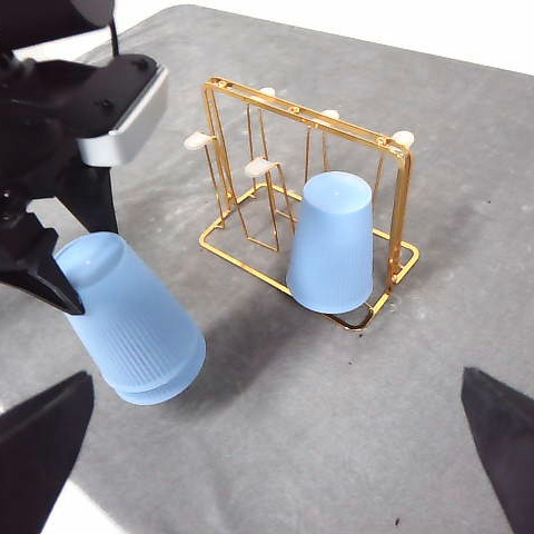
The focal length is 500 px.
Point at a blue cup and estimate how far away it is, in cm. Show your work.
Location: (146, 344)
Edge pixels: (84, 344), (167, 289)
Size in pixels = √((167 - 84)² + (344 - 289)²) = 100 px
Actual size ≈ 6.8 cm
Distance = focal length · actual size / size in pixels = 500 · 6.8 / 100 = 34.0 cm
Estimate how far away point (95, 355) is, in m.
0.362
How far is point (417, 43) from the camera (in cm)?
82.5
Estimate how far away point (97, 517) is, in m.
0.401
